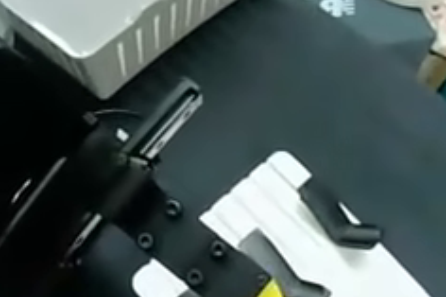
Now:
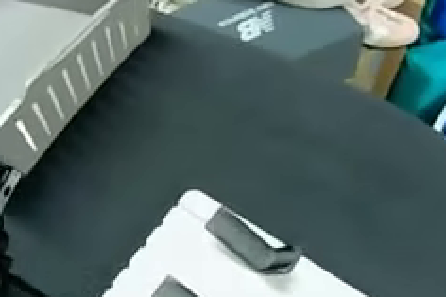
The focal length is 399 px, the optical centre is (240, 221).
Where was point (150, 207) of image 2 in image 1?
[239, 157]
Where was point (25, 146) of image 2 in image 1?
[117, 69]
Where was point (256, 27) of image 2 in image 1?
[338, 7]
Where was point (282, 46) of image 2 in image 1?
[367, 32]
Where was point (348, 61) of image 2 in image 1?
[414, 61]
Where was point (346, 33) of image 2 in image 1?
[421, 35]
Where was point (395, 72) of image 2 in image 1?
[443, 80]
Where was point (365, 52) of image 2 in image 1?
[429, 56]
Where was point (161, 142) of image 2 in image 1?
[255, 98]
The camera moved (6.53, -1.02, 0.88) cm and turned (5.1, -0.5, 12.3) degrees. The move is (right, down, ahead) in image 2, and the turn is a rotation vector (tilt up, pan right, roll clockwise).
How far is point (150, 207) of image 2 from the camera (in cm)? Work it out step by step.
Match in image 1: (239, 157)
Lens distortion: small
With the camera's turn undone = (239, 157) rotated by (-5.1, 0.5, -12.3) degrees = (233, 194)
Parallax in x = 233 - 150 = 83 px
Pixels from centre = 233 - 240 = -7 px
Depth = (focal length * move right - pixels from centre * move ahead) / parallax = (399 * 6.53 - (-7) * 0.88) / 83 = (2605.47 - (-6.16)) / 83 = 2611.63 / 83 = 31.5 cm
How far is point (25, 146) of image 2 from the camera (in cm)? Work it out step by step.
Match in image 1: (117, 69)
Lens distortion: too large to triangulate
Depth ~ 30.7 cm
